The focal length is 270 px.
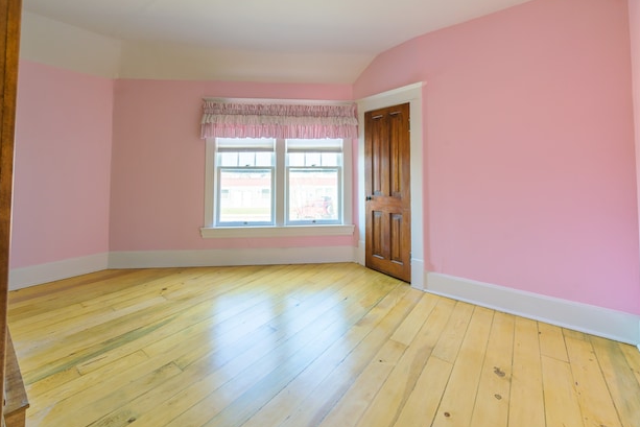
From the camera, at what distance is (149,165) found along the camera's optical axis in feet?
10.8

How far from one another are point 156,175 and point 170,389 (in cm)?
266

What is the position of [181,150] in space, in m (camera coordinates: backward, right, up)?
(-3.33, -1.69, 0.76)

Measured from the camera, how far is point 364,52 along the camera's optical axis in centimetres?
310

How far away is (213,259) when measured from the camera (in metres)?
3.40

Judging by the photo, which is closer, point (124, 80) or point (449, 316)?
point (449, 316)

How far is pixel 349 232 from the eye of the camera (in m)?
3.57

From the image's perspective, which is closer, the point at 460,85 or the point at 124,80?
the point at 460,85

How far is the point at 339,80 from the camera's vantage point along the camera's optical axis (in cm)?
345

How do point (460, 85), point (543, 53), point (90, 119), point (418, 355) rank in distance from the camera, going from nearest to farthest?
1. point (418, 355)
2. point (543, 53)
3. point (460, 85)
4. point (90, 119)

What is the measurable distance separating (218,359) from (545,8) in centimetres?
334

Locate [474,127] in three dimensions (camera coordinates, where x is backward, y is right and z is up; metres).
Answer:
(-2.37, 1.35, 0.75)

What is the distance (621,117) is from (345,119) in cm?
239

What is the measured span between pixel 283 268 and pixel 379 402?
2187 mm

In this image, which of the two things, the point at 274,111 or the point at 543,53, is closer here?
the point at 543,53

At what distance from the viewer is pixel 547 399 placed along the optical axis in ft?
4.28

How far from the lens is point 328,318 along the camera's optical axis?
2.08m

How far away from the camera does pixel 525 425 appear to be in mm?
1155

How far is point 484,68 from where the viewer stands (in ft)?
7.60

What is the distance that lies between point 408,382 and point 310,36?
9.99 feet

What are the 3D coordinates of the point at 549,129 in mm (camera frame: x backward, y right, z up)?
(-2037, 1724, 627)

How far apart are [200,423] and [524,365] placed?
1.71m

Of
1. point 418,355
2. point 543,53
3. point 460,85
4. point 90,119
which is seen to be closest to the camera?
point 418,355
